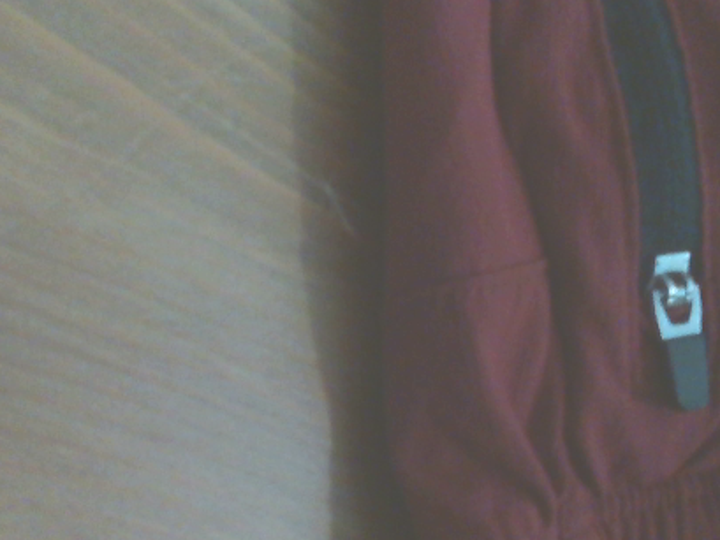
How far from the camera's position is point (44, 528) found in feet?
0.351

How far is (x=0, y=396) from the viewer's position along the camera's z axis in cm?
10.5

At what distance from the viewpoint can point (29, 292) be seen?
0.353ft

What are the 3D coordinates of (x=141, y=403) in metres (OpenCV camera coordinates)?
(-0.024, 0.014, 0.114)

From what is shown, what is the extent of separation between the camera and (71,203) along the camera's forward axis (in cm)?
11.1

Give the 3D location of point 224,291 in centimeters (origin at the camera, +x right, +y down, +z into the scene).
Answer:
(-1.6, 0.2, 12.2)

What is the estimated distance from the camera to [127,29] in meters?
0.117

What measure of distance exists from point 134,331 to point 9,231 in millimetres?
17

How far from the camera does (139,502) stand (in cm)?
11.3

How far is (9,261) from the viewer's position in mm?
106

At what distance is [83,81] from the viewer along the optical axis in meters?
0.113

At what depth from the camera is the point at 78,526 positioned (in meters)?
0.109

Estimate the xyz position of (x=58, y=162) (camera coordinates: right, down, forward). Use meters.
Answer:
(-0.031, -0.011, 0.111)

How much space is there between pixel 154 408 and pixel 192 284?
0.048 ft
